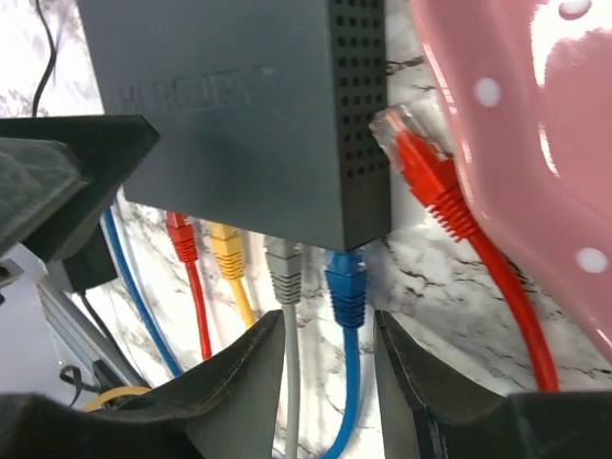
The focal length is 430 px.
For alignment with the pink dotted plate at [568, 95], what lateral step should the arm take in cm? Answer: 5.4 right
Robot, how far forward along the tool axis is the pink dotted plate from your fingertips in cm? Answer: 0.6
